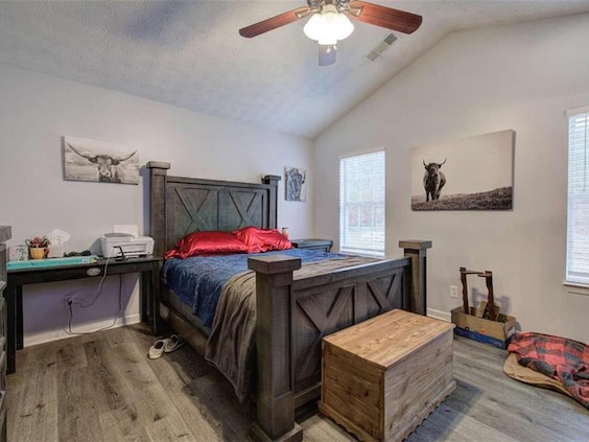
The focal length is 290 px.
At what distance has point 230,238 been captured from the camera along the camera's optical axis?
3.37 m

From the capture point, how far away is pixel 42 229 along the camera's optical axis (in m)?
2.73

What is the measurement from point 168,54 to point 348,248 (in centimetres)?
322

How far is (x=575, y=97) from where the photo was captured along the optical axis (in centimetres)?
239

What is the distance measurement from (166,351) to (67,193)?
1.78 metres

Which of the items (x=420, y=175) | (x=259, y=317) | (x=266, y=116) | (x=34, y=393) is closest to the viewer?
(x=259, y=317)

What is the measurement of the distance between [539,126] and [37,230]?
4.64 m

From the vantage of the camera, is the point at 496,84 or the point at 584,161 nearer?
the point at 584,161

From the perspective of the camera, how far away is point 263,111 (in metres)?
3.88

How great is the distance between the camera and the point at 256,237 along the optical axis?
3.56 m

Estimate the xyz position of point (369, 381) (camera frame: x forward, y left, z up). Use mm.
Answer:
(1497, -386, -829)

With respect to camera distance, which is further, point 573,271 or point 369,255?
point 369,255

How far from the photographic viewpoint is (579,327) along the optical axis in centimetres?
240

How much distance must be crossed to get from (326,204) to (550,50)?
3028mm

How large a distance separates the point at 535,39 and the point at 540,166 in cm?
116

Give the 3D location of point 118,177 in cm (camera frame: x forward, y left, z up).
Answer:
(310, 183, 46)

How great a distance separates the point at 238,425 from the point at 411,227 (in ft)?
9.14

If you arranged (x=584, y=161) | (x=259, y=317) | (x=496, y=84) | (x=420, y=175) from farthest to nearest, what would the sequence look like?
1. (x=420, y=175)
2. (x=496, y=84)
3. (x=584, y=161)
4. (x=259, y=317)

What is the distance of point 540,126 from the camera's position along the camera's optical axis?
2.58m

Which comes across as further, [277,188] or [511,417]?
[277,188]

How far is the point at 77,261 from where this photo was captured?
102 inches

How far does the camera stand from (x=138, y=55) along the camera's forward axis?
272cm

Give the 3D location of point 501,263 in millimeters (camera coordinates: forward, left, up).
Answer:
(2829, -2043, -421)
